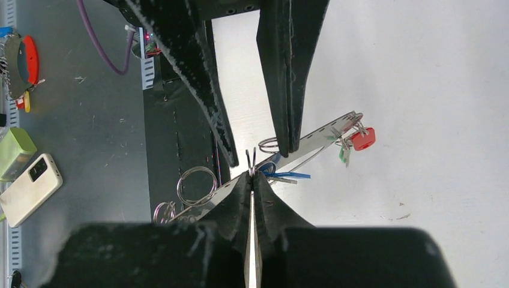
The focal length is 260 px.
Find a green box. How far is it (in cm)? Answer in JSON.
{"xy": [18, 149], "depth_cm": 51.9}
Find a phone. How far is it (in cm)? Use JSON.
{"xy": [39, 181], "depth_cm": 51.9}
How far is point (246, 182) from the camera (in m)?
0.123
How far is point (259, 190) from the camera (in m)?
0.110
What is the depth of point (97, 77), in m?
0.505
